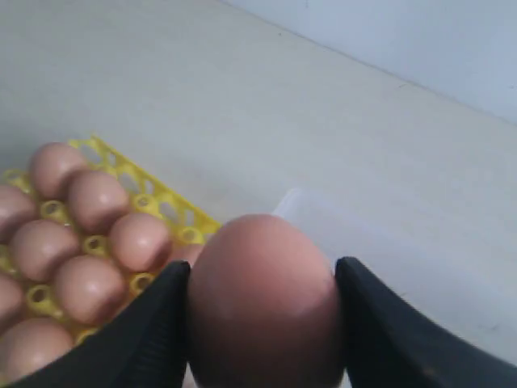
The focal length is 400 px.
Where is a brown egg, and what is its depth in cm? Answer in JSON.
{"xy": [266, 317], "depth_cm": 8.9}
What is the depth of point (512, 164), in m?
0.417
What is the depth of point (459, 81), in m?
0.451
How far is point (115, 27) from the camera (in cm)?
50.0
